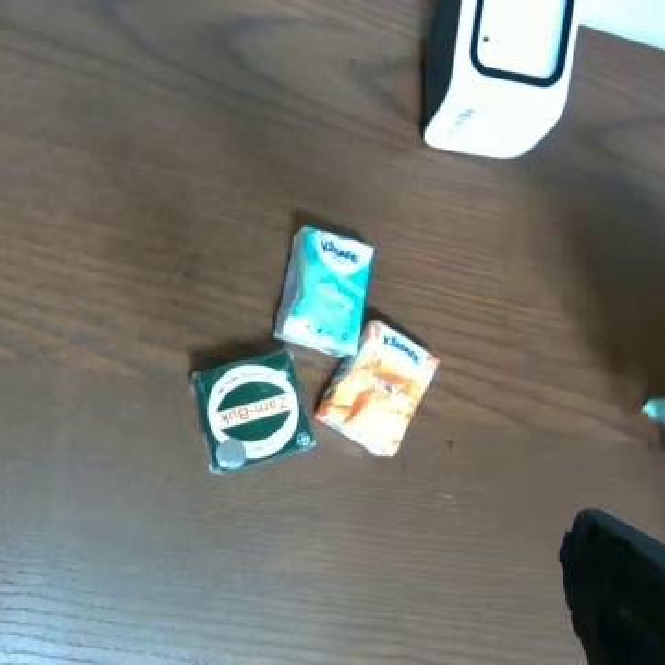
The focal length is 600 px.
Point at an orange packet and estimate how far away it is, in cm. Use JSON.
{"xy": [377, 388], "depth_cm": 37.5}
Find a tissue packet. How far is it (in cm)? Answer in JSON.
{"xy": [324, 298], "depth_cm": 37.6}
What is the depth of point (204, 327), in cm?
39.0
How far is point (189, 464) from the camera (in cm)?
37.2
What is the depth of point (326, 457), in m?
0.392
